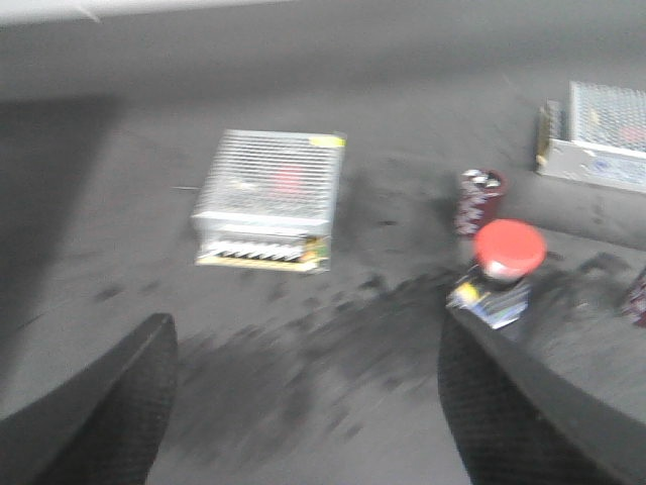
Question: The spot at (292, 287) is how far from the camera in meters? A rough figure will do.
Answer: Depth: 0.37 metres.

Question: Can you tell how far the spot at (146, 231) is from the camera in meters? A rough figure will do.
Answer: About 0.42 metres from the camera.

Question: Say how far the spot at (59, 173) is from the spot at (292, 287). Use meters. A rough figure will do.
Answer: 0.26 metres or so.

